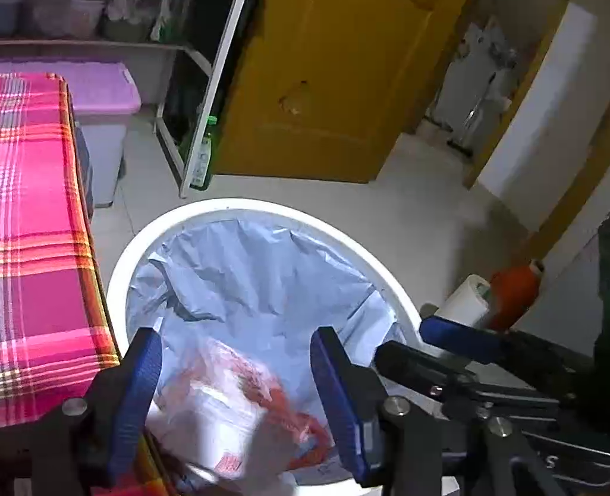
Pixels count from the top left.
> Give me the difference in range between pixel column 178, row 97 and pixel column 0, row 187, the first being farther. A rough figure will do.
About 0.94 meters
> Give me the difference in range between pixel column 243, row 33 and pixel column 276, row 258, the first being farther. A rough figure will do.
About 0.59 meters
> Give me the difference in range between pixel column 261, row 298 and pixel column 222, row 489, the first being farther. A rough figure will do.
About 0.21 meters
> How far is pixel column 119, row 2 from where the picture was taken? A rough figure will do.
About 0.73 meters
